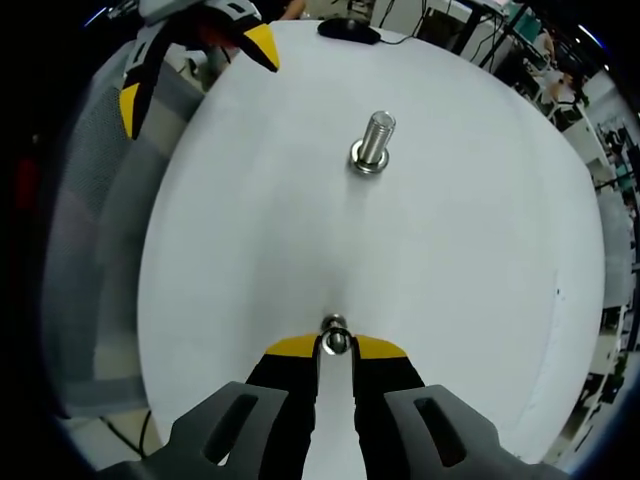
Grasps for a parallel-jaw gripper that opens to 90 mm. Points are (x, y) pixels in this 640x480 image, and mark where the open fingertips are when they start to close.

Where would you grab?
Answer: [[350, 135], [397, 154]]

